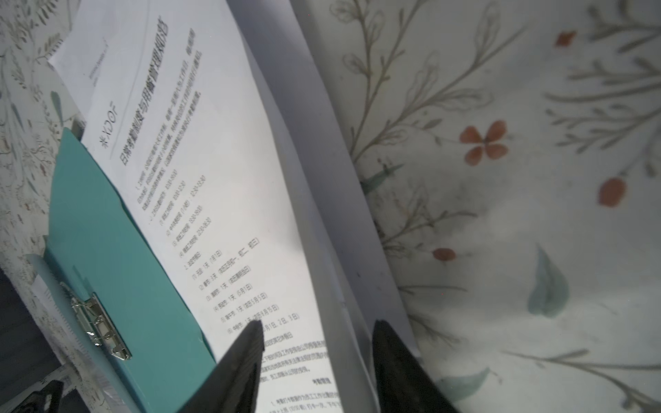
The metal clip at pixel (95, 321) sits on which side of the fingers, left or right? left
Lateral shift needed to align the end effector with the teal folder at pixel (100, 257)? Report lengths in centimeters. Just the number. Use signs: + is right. -24.5
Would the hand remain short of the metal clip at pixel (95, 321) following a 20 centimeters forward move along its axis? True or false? false
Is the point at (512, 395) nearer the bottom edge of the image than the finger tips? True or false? true
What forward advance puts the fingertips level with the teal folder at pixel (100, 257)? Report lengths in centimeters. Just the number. 14.9
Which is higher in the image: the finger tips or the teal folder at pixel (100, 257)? the teal folder at pixel (100, 257)
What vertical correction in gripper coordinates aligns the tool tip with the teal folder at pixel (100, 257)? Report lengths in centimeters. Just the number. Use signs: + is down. 8.3
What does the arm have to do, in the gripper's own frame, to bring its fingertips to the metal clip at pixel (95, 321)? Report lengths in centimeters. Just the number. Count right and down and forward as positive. (-29.4, 18.5, 14.9)
